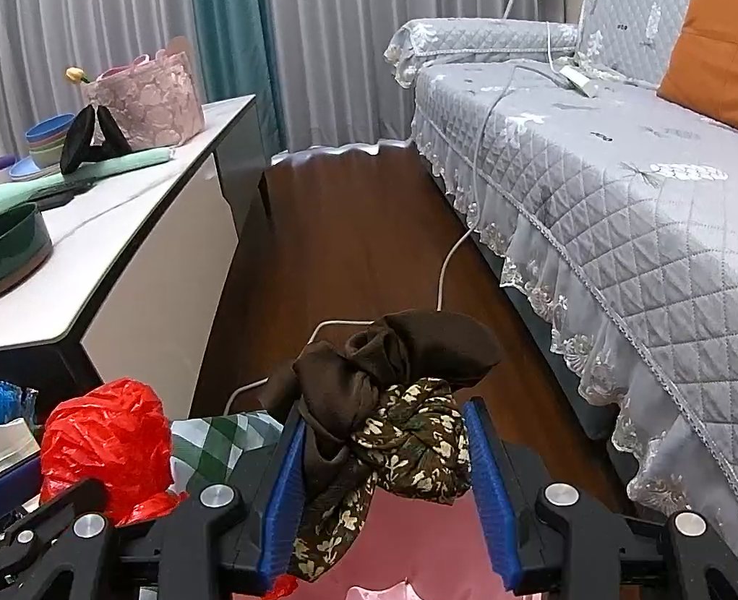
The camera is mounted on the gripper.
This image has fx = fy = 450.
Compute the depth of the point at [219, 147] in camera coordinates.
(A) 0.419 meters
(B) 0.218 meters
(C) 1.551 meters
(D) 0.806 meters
(D)
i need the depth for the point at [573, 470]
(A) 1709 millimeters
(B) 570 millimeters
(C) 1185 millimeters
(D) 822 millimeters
(B)
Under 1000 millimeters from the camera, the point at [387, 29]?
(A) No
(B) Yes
(A)
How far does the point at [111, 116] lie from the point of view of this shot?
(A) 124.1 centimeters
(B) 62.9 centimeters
(B)
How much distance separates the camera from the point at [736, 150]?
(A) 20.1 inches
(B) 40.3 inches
(A)
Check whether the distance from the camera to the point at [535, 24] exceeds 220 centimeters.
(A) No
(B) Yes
(A)
